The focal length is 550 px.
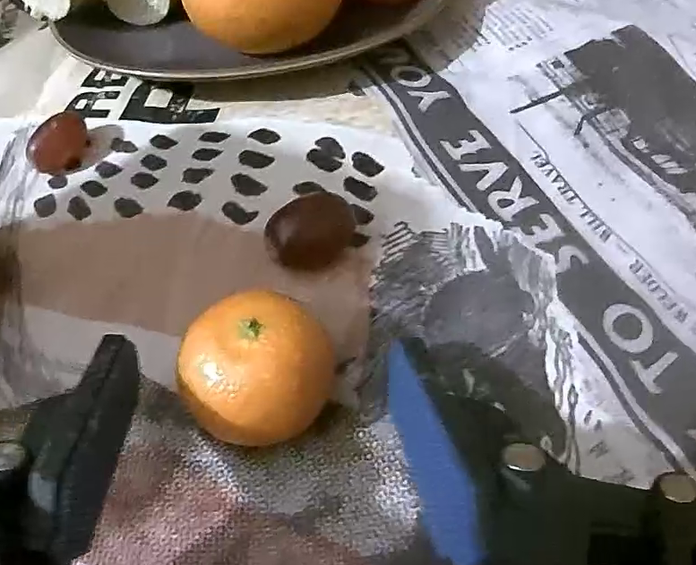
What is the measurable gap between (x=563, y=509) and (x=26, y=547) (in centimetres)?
7.3

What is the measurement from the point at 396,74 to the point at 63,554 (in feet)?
0.62

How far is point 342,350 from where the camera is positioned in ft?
0.45

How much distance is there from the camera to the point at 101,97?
0.656ft

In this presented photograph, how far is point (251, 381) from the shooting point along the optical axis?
0.347 feet

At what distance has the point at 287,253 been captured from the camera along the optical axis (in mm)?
143

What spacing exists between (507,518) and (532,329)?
2.86 inches

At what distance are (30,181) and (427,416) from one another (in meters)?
0.16

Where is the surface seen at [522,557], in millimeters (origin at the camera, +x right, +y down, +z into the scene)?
(23, 35, 63)

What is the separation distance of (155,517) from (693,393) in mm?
130

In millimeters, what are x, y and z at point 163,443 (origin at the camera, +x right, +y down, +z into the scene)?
(-42, 39, 121)

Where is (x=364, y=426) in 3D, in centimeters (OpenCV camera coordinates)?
(0.4, 3.3, 12.4)

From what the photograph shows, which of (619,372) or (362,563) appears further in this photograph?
(619,372)

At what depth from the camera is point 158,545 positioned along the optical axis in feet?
0.35

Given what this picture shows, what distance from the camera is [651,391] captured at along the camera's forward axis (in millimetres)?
120

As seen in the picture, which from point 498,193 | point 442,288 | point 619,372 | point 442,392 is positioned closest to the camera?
point 442,392

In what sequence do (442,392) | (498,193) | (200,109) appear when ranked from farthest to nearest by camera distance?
(200,109) → (498,193) → (442,392)

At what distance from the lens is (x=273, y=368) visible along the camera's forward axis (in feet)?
0.35

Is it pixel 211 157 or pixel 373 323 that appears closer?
pixel 373 323

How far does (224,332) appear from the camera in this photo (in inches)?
4.28

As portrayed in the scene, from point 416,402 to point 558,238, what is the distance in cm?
8.3

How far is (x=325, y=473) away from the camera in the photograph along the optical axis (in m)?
0.12

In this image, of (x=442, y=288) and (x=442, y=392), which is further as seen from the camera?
(x=442, y=288)
